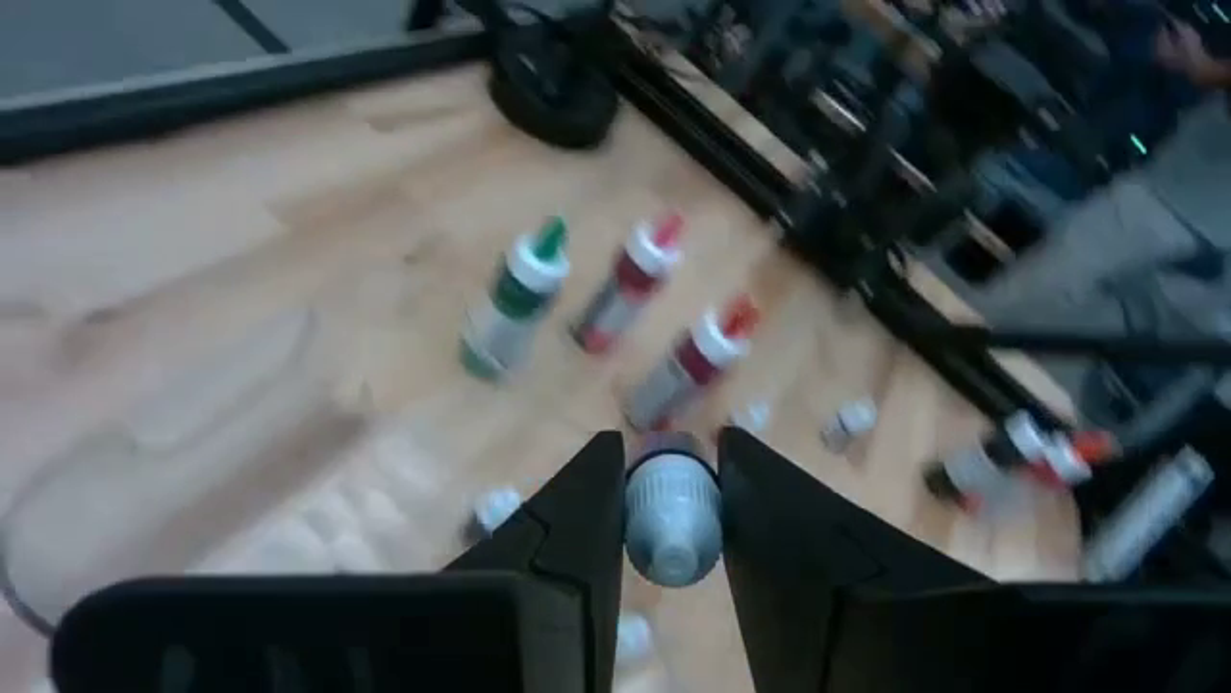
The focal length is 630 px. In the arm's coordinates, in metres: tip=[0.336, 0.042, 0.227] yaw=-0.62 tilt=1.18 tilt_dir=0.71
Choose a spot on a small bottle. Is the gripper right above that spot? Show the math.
Small bottle: pixel (647, 260)
Going straight down, the gripper lands at: (678, 461)
Error right in the image ~ 0.074 m (measured parallel to the ground, though from here the point appears left of the landing spot)
Error up in the image ~ 0.236 m
Image right, in the arm's axes = (cos(yaw), sin(yaw)) = (cos(-0.62), sin(-0.62)) = (0.814, -0.581)
Image up, in the arm's axes = (-sin(yaw), cos(yaw)) = (0.581, 0.814)
Move = error right * image right + error up * image up = 0.074 * (0.814, -0.581) + 0.236 * (0.581, 0.814) = (0.197, 0.149) m
Goal = tip + move = (0.336, 0.042) + (0.197, 0.149) = (0.533, 0.191) m
Length of the move = sqrt(0.197**2 + 0.149**2) = 0.247 m
Lined up (within 0.02 m)? 0.247 >= 0.02, so no
